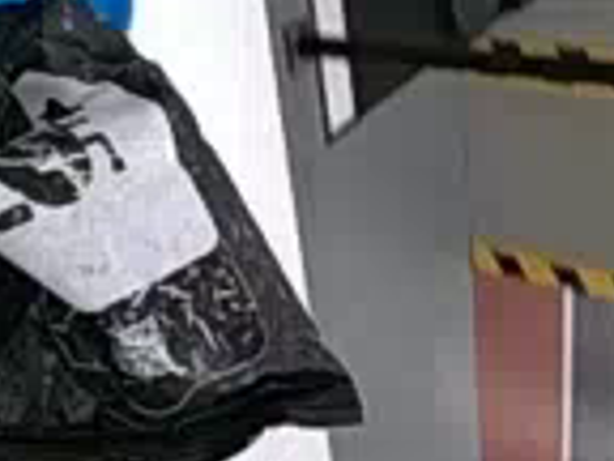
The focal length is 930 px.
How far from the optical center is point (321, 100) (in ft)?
6.678

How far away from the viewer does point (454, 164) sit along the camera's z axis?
2665 millimetres

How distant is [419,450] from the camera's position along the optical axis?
2.847m

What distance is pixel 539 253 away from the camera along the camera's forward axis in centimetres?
273.3

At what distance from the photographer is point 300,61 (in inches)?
76.50

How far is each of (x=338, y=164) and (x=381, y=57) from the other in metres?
0.390

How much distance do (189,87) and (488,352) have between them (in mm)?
2776

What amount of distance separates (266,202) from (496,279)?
2.607m

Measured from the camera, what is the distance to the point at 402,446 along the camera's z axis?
2744 millimetres

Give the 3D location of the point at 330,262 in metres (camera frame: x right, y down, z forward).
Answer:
(0.056, 0.075, 2.209)

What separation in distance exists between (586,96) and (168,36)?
6.869 feet

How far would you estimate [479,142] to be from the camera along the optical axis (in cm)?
267.0

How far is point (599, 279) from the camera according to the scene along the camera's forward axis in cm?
266.0

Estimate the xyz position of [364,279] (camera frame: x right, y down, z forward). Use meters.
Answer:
(0.147, 0.123, 2.355)

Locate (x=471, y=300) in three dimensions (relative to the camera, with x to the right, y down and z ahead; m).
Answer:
(0.526, 0.224, 2.965)

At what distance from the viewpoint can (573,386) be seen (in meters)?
4.171
